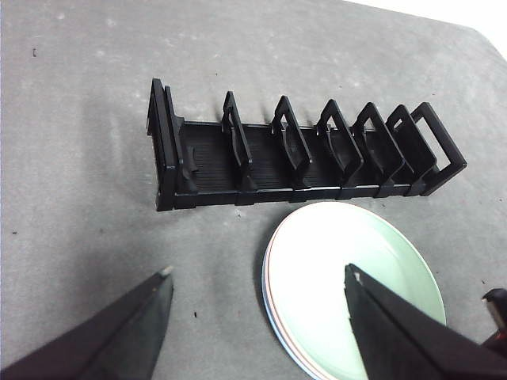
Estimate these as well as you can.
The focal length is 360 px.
The sideways correction needed to align the end effector with the black dish rack seen at (301, 153) is 4.6 cm right.
For the fingertips to be even with the black dish rack seen at (301, 153), the arm must advance 29.1 cm.
